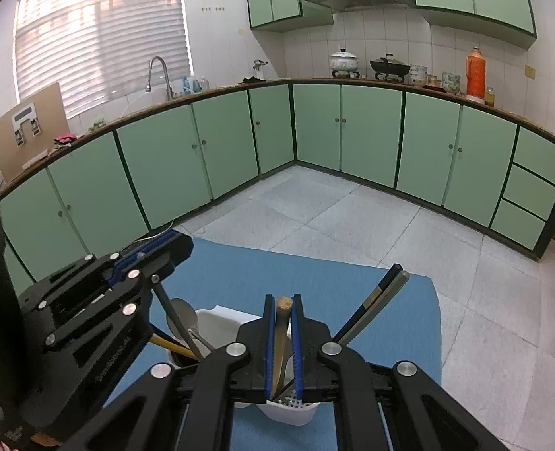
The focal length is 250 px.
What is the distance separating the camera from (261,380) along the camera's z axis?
0.212 ft

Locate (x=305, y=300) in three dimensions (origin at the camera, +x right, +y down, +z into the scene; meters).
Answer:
(0.044, 0.120, 0.375)

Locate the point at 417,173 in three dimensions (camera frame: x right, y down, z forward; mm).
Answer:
(900, -350, 1369)

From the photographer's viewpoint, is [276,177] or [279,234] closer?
[279,234]

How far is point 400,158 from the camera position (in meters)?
1.416

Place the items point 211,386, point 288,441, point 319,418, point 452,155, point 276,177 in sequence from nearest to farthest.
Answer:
1. point 211,386
2. point 288,441
3. point 319,418
4. point 452,155
5. point 276,177

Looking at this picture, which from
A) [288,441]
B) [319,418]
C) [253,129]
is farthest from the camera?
[253,129]

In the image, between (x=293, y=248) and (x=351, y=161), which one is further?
(x=351, y=161)

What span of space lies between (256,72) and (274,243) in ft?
5.533

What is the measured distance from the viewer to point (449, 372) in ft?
1.963

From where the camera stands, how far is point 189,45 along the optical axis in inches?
58.72

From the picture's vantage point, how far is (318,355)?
75 mm

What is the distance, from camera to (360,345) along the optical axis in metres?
0.297

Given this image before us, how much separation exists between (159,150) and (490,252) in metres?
2.036

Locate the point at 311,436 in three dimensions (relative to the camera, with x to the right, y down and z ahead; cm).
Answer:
(3.9, 24.2, 20.2)

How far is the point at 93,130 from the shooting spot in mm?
1157

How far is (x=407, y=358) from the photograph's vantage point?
26.6cm

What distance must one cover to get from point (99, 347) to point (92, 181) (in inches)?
53.83

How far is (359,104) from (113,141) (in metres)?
1.516

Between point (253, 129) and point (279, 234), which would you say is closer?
point (279, 234)

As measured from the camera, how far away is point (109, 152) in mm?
1048

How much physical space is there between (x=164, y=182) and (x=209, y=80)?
1.061 metres

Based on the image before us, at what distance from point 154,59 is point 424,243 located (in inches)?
84.01
